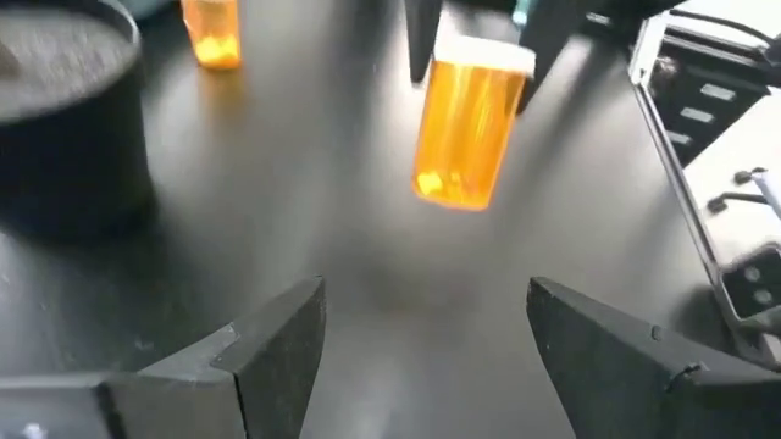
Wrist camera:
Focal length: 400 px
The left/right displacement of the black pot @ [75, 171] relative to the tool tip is 15.9 cm to the left.
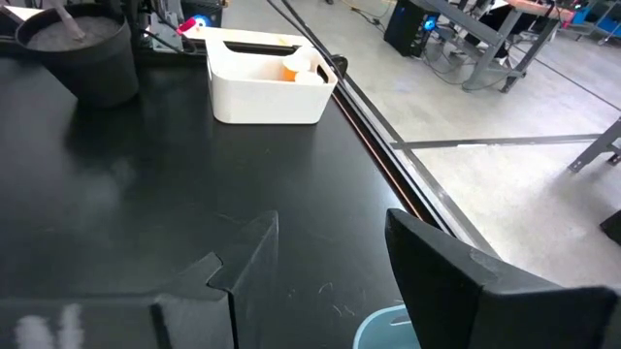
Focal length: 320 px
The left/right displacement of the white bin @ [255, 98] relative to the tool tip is 8.8 cm to the left.
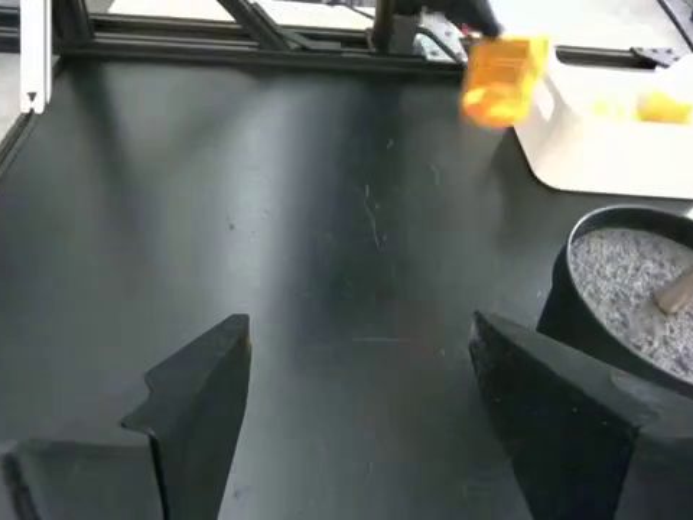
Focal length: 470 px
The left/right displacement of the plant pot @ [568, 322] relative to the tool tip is 11.6 cm to the right.
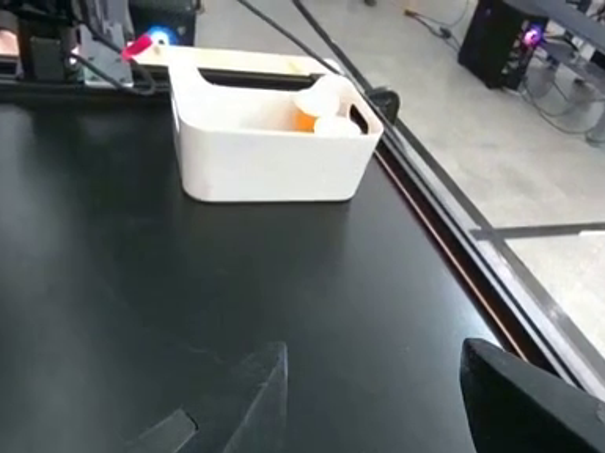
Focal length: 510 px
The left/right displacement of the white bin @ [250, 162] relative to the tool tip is 8.8 cm to the left.
